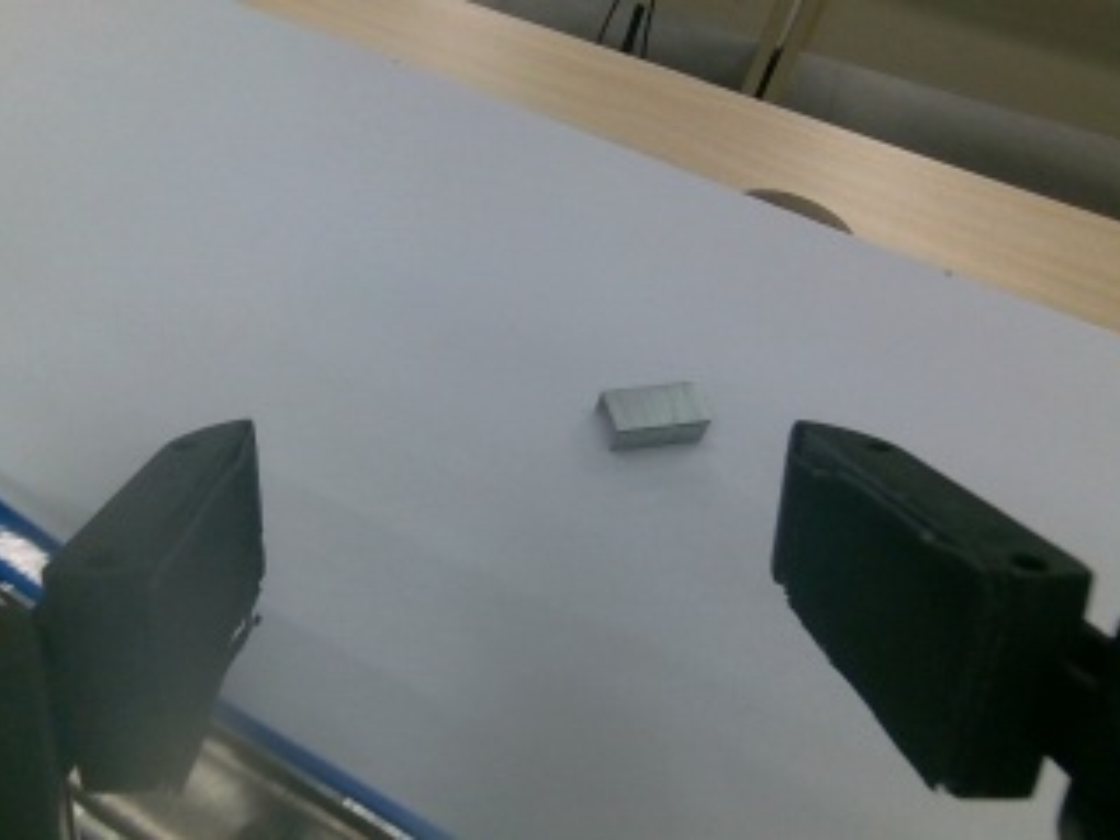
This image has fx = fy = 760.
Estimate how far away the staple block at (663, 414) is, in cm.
18.4
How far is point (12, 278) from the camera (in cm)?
20.1
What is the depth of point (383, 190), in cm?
23.3
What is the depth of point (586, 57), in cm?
33.5
